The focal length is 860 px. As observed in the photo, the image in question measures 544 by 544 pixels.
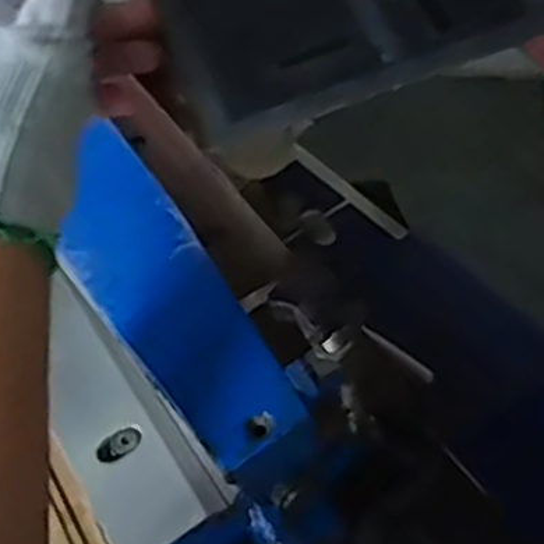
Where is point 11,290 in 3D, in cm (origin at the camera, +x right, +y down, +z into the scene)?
(-8.6, 0.5, 29.8)

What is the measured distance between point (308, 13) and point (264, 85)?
3.9 centimetres

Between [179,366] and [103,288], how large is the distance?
58mm

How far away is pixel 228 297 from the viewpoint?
378 millimetres

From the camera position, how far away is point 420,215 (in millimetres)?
2057

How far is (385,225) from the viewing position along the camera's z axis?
84.6 cm

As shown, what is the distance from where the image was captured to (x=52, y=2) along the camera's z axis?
314mm

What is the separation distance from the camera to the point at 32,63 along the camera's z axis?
0.301 meters

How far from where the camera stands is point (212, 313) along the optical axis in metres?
0.375

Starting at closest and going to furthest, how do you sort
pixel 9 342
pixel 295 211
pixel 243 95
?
pixel 9 342 → pixel 243 95 → pixel 295 211

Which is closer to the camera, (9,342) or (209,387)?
(9,342)

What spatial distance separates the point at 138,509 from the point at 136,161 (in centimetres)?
16.4

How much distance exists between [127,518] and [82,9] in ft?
0.729

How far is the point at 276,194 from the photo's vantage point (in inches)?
34.29

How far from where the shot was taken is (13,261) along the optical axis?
0.974 ft

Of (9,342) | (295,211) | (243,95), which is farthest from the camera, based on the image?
(295,211)

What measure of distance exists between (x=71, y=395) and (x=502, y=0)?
281 millimetres

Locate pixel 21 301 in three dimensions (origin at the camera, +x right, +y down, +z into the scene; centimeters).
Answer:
(-8.4, 0.9, 30.1)

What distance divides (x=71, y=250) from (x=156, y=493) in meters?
0.117

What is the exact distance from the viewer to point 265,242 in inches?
30.07

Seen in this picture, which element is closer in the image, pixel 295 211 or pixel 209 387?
pixel 209 387

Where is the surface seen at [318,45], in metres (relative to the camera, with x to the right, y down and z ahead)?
(0.019, -0.092, 0.341)
